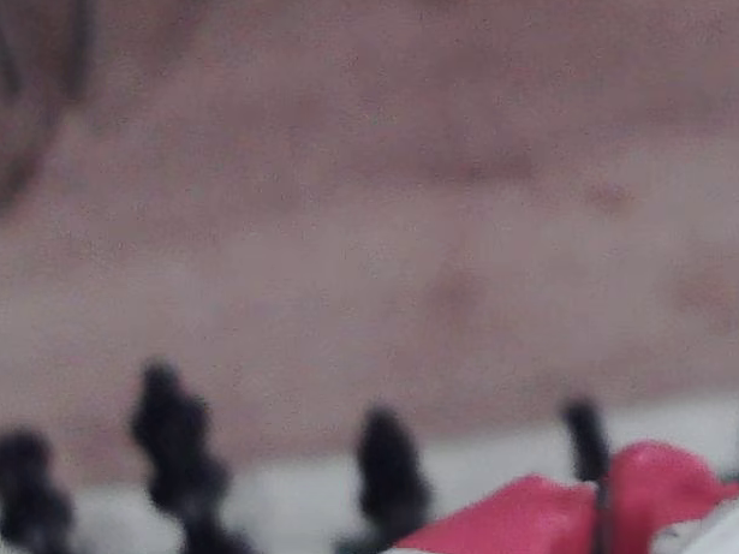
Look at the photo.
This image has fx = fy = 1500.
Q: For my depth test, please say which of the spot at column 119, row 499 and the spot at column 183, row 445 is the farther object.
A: Probably the spot at column 119, row 499.
